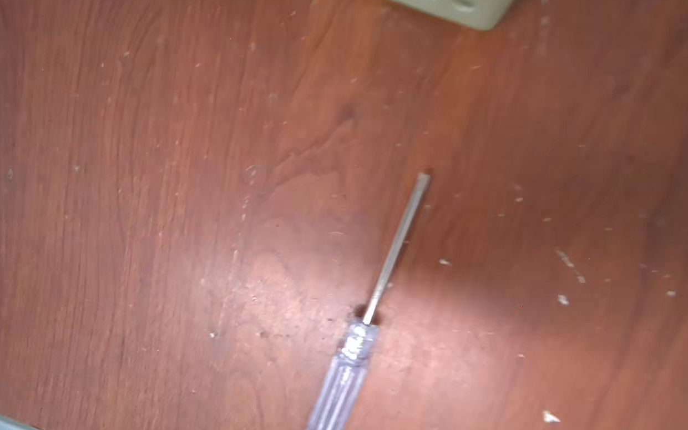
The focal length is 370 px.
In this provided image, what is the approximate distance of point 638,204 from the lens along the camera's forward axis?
153mm

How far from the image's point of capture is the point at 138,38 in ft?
0.635

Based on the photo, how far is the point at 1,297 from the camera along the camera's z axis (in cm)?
21.7

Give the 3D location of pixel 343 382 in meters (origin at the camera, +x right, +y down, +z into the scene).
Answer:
(0.000, 0.078, 0.181)

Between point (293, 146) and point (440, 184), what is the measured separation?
70mm

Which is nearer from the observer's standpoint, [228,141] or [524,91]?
[524,91]

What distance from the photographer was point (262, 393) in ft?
0.628

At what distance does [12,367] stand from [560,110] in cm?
30.7

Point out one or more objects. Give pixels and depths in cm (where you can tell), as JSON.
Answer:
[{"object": "clear-handled screwdriver", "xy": [354, 355]}, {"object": "wooden table", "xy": [39, 155], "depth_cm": 20.7}]

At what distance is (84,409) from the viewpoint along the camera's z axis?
215 mm

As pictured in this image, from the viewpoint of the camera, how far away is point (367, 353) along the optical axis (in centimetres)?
17.9

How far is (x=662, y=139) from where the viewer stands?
150 millimetres

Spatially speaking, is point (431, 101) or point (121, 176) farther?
point (121, 176)

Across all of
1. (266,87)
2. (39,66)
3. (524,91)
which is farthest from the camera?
(39,66)

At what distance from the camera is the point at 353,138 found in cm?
17.6

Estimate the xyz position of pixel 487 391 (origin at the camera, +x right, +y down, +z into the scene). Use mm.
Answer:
(71, 81, 170)

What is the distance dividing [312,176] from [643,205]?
0.150 meters

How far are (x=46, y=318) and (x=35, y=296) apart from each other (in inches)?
0.47
